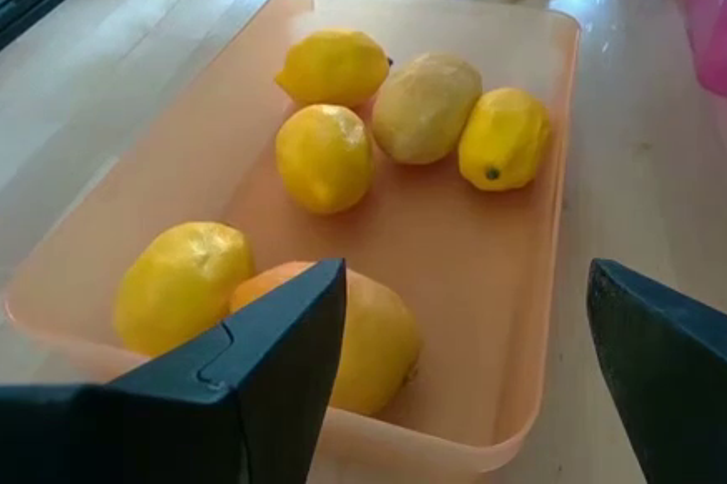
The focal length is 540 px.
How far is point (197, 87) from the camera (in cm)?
28.1
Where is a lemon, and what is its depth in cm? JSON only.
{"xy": [321, 137], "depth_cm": 26.8}
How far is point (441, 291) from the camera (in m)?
0.258
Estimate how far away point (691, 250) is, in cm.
27.6
